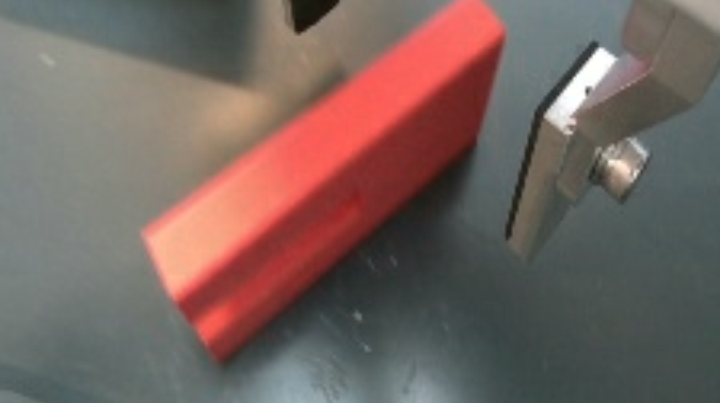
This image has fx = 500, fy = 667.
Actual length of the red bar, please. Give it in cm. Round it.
Around 10 cm, longest side.
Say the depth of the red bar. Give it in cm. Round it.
It's roughly 11 cm from the lens.
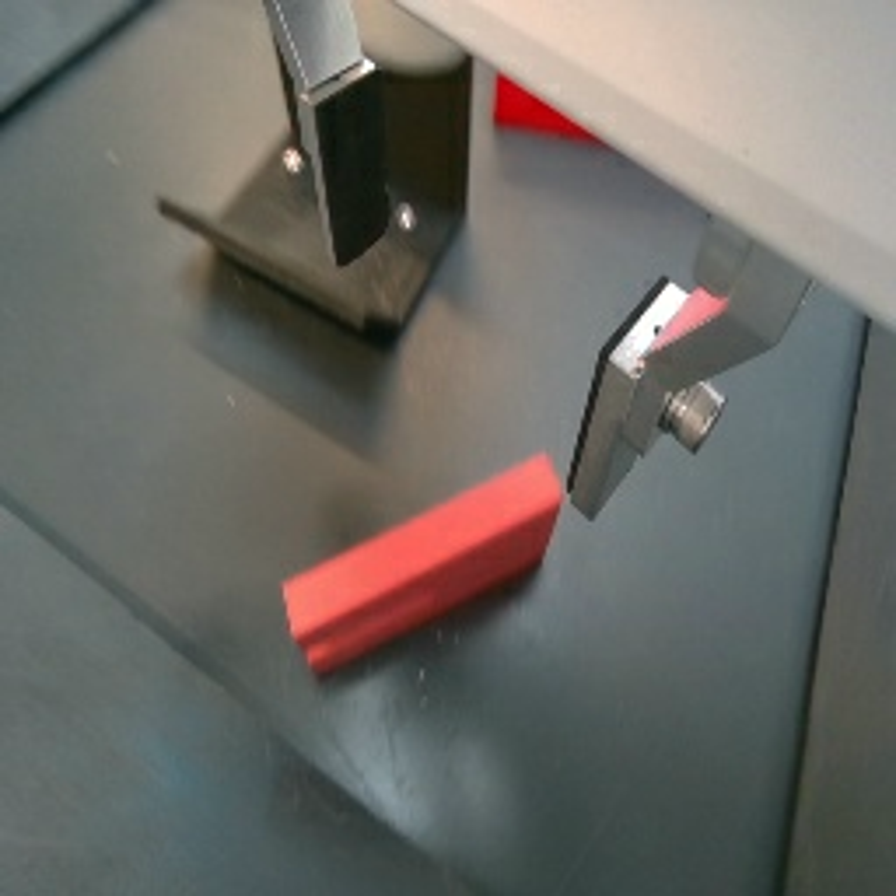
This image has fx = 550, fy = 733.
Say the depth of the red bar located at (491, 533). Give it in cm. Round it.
It's roughly 19 cm from the lens.
